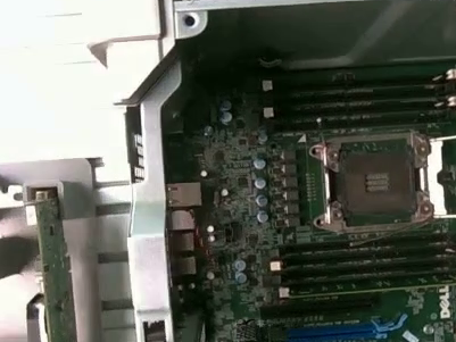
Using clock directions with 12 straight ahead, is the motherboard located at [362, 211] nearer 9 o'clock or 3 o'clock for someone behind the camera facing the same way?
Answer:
3 o'clock
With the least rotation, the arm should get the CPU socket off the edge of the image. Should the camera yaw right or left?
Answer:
left
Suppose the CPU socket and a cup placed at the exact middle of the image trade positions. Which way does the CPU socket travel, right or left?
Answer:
left
